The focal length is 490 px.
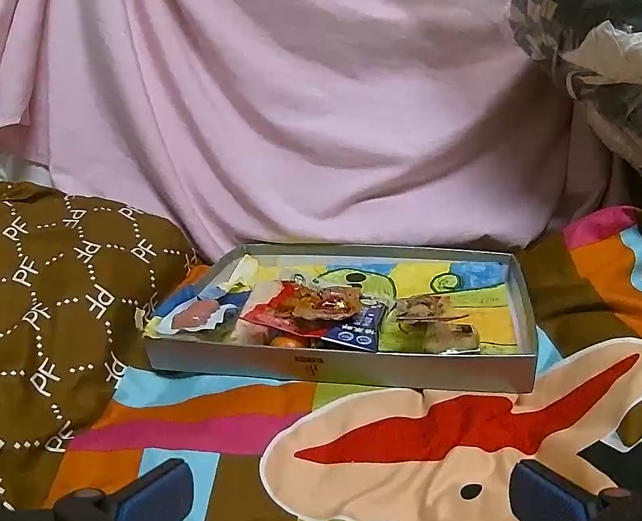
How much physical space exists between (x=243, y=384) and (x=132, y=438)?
106 millimetres

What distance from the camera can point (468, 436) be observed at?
0.312 metres

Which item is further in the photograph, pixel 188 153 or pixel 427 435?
pixel 188 153

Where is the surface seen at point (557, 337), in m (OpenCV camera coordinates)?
(0.206, 0.062, 0.394)

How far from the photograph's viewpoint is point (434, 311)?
1.438 feet

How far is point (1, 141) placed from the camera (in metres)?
0.667

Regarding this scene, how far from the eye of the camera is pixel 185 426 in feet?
1.193

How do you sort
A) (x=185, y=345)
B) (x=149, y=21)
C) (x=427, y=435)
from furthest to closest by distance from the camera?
(x=149, y=21), (x=185, y=345), (x=427, y=435)

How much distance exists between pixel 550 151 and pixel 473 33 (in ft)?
0.655

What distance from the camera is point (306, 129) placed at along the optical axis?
2.092ft

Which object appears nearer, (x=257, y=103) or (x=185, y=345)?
(x=185, y=345)

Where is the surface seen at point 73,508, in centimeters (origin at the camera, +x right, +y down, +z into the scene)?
(-4.6, 4.2, 7.3)

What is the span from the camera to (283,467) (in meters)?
0.327

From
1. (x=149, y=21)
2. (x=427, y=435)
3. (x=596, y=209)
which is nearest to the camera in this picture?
(x=427, y=435)

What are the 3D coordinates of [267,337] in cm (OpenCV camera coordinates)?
(-4.6, 6.7, 42.6)

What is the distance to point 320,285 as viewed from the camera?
0.544 meters

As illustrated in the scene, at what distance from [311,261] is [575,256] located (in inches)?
12.57

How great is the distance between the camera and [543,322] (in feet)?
1.366

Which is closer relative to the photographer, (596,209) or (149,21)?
(596,209)

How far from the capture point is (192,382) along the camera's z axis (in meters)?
0.430

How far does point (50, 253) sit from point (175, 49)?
34.6 centimetres

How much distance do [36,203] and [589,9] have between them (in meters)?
0.657

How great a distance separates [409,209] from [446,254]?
0.081m
